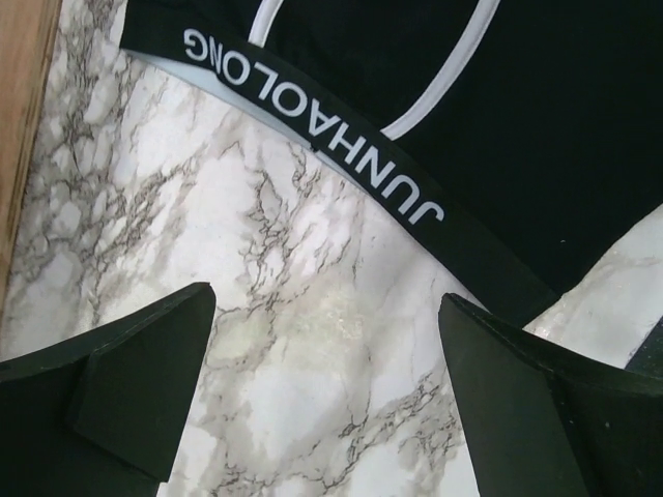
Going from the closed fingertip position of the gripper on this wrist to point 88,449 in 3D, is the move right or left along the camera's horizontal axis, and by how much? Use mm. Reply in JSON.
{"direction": "left", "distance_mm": 42}

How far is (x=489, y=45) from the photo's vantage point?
0.670 ft

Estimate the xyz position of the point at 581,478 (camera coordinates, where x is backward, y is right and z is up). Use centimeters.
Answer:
(-6.5, 4.0, -3.6)

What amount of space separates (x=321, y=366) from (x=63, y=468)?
0.605 feet

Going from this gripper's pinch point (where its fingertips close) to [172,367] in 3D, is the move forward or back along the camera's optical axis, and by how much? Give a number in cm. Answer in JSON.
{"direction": "back", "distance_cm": 3.2}

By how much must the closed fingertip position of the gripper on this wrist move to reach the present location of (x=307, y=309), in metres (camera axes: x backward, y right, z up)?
(-0.102, -0.010, -0.016)

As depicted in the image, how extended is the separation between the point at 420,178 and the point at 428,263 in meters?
0.05

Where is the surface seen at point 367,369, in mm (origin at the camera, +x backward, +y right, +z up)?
(-242, 20, -69)

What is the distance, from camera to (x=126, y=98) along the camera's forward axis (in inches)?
11.13

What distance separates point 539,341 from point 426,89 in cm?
16.3

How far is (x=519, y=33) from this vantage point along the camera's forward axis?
19.9 cm

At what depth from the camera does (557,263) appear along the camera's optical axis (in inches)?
7.98

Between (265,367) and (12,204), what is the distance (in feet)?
0.79

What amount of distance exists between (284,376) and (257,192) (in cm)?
11.9

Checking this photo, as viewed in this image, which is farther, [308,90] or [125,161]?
[125,161]

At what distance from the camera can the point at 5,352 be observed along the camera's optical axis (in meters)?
0.34

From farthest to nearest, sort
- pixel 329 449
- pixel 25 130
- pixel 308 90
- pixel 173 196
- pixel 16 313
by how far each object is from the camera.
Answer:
pixel 16 313 > pixel 25 130 > pixel 173 196 > pixel 329 449 > pixel 308 90

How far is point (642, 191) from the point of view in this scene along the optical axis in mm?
191

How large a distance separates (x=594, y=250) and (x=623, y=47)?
0.313 feet

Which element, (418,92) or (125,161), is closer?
(418,92)

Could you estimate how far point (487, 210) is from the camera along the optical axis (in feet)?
0.69

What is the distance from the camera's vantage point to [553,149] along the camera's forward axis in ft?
0.65

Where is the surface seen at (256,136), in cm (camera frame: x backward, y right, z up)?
(-25.4, -4.9, 7.3)

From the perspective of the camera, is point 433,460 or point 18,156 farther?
point 18,156

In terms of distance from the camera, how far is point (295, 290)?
0.25m

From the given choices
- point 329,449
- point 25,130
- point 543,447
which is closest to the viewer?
point 543,447

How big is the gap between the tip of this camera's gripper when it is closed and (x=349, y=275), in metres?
0.09
